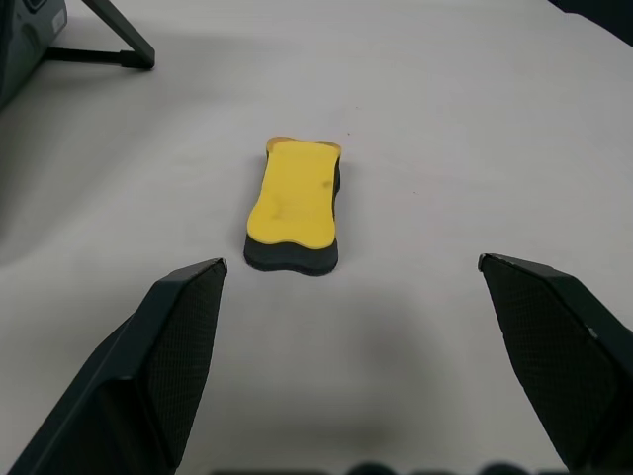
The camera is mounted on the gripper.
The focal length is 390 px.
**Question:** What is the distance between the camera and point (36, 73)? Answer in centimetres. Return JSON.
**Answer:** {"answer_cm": 24.3}

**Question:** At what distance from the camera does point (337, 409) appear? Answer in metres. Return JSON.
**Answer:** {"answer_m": 0.122}

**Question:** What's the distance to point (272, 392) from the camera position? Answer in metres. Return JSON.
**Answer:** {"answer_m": 0.124}

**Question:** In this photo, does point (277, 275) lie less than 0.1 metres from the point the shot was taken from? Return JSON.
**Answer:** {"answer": false}

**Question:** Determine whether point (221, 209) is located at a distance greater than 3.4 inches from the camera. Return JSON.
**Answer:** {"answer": true}

